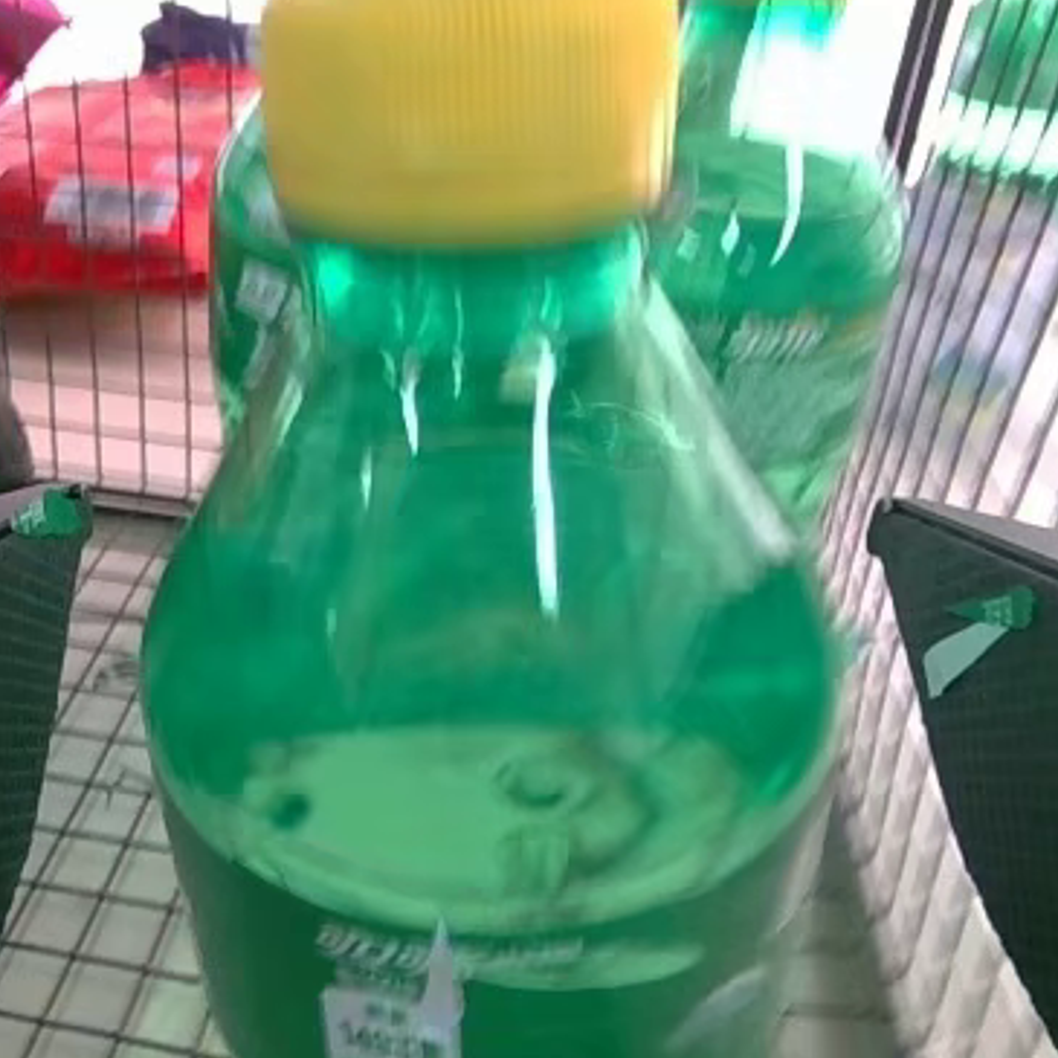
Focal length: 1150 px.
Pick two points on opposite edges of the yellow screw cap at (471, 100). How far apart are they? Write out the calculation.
True span ≈ 2.8 cm
Edge pixels: (265, 100), (673, 100)
Apparent span = 673 - 265 = 408 px
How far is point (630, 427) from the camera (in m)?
0.086
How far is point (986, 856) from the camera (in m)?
0.083
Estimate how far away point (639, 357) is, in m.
0.087
